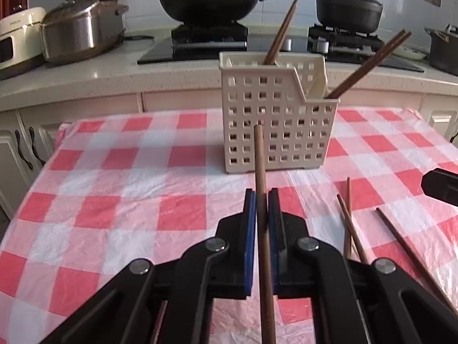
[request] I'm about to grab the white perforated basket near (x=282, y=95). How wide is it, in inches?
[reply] 5.5
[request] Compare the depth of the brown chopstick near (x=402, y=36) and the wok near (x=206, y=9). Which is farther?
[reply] wok
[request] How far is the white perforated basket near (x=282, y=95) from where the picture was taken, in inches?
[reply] 11.2
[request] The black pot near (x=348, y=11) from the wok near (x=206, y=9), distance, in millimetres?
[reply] 419
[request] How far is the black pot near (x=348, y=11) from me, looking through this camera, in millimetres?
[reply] 652
